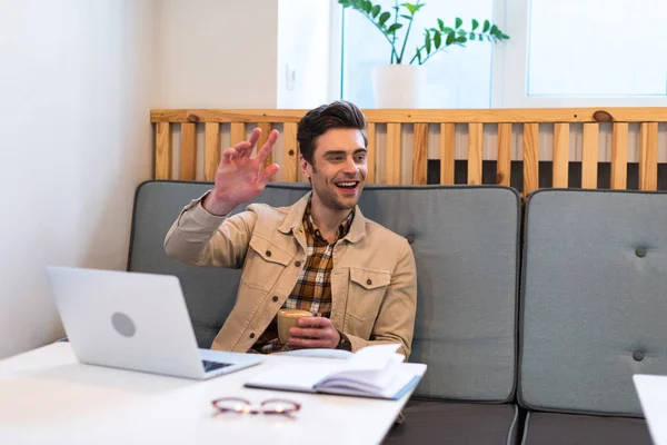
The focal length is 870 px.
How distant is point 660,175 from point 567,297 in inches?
24.1

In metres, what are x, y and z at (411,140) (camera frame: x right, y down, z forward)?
(0.22, -0.23, 2.46)

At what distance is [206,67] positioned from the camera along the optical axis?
103 inches

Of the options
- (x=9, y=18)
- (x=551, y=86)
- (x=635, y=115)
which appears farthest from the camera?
(x=551, y=86)

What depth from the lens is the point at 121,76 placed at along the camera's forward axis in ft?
7.91

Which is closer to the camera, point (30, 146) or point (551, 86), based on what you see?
point (30, 146)

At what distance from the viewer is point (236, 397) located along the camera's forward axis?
1.21 metres

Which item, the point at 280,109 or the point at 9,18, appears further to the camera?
the point at 280,109

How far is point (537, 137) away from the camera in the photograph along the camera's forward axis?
2.34 m

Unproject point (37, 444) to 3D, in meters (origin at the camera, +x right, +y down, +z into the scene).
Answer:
(-0.34, 0.26, 1.00)

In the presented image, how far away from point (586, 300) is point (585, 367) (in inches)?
6.1

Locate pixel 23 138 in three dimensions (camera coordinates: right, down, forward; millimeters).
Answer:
(-706, -191, 1978)

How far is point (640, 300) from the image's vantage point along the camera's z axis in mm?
2027

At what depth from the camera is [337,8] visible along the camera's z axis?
10.0ft

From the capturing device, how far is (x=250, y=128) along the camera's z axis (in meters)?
2.56

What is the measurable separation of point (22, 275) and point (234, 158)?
1.91 feet

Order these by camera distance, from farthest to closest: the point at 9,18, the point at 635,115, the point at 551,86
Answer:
the point at 551,86 → the point at 635,115 → the point at 9,18

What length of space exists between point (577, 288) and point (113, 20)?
4.62 feet

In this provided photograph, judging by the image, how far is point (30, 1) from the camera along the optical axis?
1980 millimetres

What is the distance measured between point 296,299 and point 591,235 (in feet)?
2.39

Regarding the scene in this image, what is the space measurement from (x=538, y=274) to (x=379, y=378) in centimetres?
96

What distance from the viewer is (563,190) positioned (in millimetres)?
2137

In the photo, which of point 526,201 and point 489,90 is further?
point 489,90
